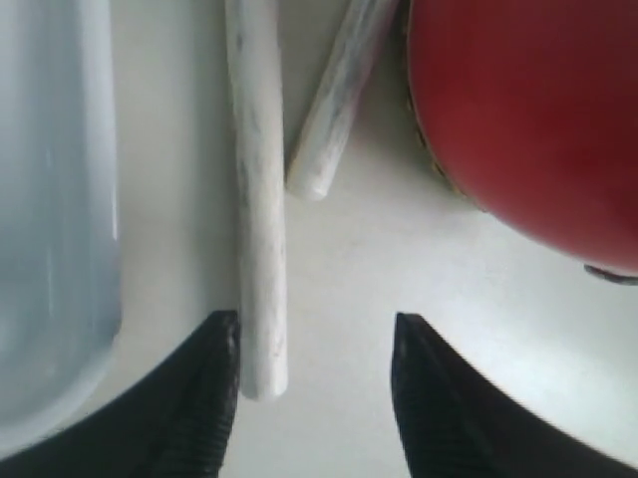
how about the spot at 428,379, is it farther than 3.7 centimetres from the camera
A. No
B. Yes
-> B. Yes
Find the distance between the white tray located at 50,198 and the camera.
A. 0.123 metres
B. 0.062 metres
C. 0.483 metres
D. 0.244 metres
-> A. 0.123 metres
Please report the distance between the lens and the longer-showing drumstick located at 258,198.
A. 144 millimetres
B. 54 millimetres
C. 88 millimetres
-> A. 144 millimetres
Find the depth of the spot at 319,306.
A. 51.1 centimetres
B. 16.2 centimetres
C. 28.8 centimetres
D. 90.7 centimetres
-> B. 16.2 centimetres
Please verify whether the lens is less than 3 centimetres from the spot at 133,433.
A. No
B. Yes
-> A. No
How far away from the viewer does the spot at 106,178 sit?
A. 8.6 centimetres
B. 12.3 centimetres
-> B. 12.3 centimetres
